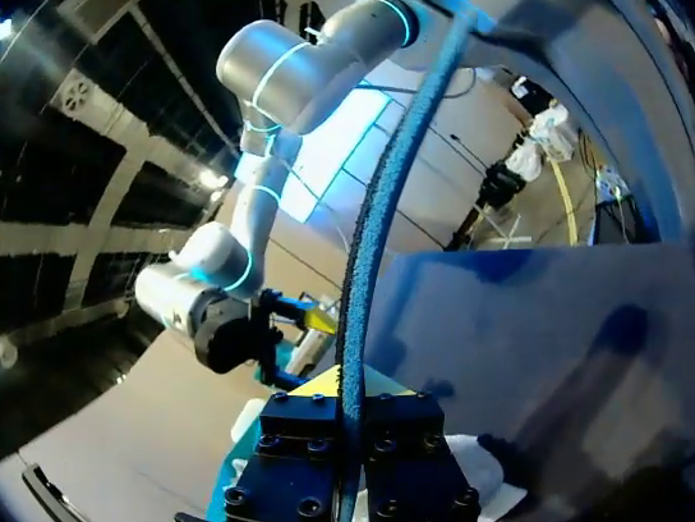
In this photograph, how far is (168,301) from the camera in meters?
0.342

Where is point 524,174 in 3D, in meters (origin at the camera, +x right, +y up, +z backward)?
(1.423, 0.702, -1.761)

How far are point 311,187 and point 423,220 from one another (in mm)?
1049

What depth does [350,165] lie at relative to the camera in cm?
211.7

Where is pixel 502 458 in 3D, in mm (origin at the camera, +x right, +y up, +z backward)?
(165, -211, -195)

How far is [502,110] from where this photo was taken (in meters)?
2.089

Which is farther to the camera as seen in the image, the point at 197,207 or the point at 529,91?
the point at 197,207

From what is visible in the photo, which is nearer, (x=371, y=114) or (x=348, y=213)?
(x=371, y=114)

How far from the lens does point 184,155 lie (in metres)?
4.384

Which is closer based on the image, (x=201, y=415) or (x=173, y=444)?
(x=173, y=444)

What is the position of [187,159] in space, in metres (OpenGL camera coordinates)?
(-3.275, 2.072, -4.531)

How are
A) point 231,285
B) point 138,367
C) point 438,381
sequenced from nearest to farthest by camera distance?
point 438,381, point 231,285, point 138,367

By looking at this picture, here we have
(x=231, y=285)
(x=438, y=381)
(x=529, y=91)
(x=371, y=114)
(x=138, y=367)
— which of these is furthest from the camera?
(x=138, y=367)

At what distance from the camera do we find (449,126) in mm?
2117

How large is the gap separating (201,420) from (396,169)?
2769 mm

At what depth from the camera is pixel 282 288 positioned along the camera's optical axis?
7.569ft

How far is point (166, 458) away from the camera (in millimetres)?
1332

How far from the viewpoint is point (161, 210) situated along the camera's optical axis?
4.668m

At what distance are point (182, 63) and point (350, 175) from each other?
3.789 meters

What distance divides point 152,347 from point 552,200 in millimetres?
3735

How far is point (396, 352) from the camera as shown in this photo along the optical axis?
57.3cm

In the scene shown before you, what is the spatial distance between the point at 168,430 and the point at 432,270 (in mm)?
2476

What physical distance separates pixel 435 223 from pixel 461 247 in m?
0.322
